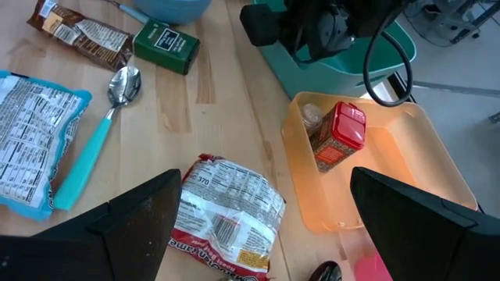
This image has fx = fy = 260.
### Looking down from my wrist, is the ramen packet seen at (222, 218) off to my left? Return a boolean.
True

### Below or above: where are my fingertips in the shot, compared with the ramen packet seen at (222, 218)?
The fingertips appear above the ramen packet seen at (222, 218) in the shot.

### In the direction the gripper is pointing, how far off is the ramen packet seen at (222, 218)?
Something like 11.9 cm.

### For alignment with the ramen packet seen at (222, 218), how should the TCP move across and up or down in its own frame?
You'd move 3.8 cm left and 11.3 cm down.

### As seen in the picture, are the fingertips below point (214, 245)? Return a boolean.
False.

